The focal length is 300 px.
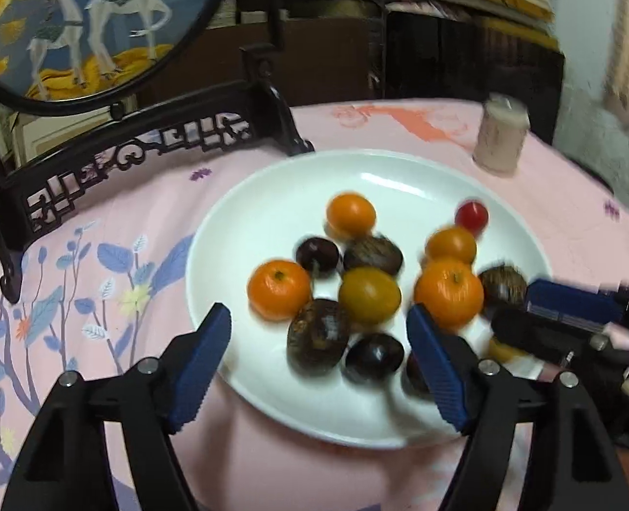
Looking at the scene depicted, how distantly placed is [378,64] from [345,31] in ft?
0.546

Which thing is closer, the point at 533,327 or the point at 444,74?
the point at 533,327

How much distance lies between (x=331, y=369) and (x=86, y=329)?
0.599ft

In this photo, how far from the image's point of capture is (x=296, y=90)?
0.929m

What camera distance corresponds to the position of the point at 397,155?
0.913 feet

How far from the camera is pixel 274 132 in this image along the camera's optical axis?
0.340m

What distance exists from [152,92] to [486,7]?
4.456ft

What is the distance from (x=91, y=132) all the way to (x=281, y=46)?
0.777ft

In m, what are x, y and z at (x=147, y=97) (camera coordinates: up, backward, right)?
(0.532, -0.815, -0.586)

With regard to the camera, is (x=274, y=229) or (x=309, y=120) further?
(x=309, y=120)

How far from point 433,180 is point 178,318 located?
250mm

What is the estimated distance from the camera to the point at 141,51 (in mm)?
211

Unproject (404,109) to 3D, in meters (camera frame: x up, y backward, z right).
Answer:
(0.253, -0.464, 0.159)

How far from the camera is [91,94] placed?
201 millimetres

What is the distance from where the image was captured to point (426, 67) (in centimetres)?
84.9

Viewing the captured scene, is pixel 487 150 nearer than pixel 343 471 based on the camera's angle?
No

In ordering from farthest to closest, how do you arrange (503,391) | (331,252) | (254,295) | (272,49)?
(272,49), (331,252), (254,295), (503,391)

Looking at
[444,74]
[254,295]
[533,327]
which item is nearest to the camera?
[533,327]

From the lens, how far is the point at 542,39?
0.779 meters

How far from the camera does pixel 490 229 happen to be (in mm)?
228

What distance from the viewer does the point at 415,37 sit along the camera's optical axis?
769mm

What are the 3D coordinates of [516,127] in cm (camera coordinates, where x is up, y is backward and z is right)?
(14.5, -27.2, 24.1)

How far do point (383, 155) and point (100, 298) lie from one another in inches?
11.30
